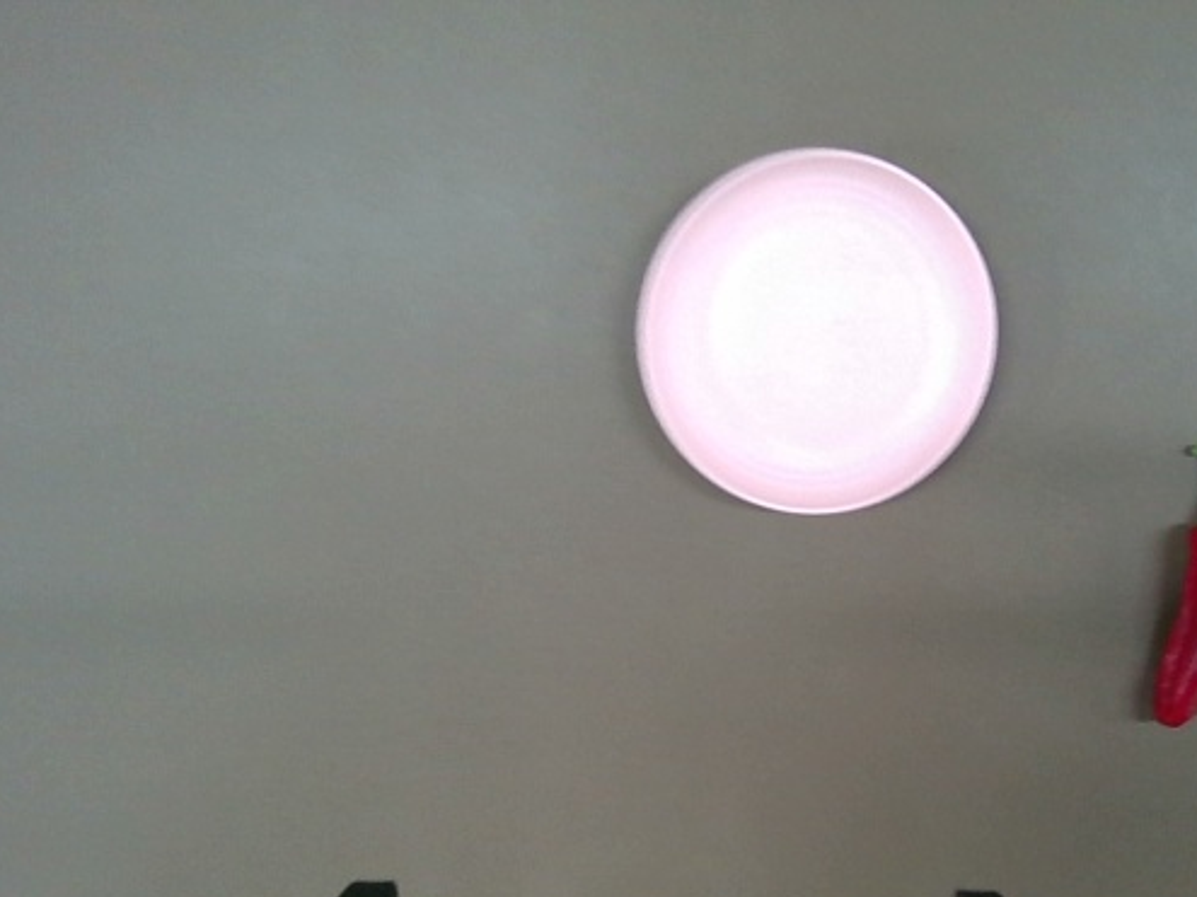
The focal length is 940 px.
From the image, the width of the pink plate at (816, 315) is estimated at 0.201 meters.
